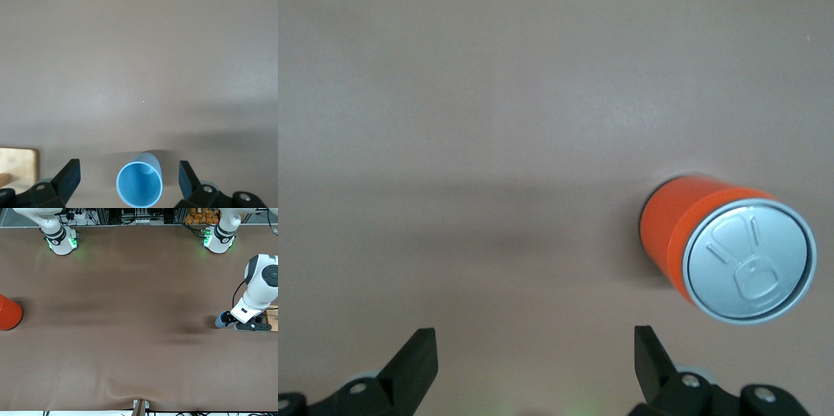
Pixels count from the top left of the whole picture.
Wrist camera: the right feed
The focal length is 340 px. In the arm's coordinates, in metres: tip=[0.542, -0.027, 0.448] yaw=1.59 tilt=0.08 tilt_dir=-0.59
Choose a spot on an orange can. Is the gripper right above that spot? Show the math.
Orange can: pixel (712, 247)
Going straight down, the gripper lands at: (561, 197)
Error right in the picture: about 0.193 m
Error up in the picture: about -0.036 m
Picture right, in the arm's axes = (cos(yaw), sin(yaw)) = (cos(1.59), sin(1.59)) = (-0.019, 1.000)
Picture up, in the arm's axes = (-sin(yaw), cos(yaw)) = (-1.000, -0.019)
Move = error right * picture right + error up * picture up = 0.193 * (-0.019, 1.000) + (-0.036) * (-1.000, -0.019) = (0.032, 0.194) m
New position = tip + move = (0.542, -0.027) + (0.032, 0.194) = (0.574, 0.167) m
Distance to move = sqrt(0.032^2 + 0.194^2) = 0.197 m
Lined up (within 0.02 m)? 0.197 >= 0.02, so no
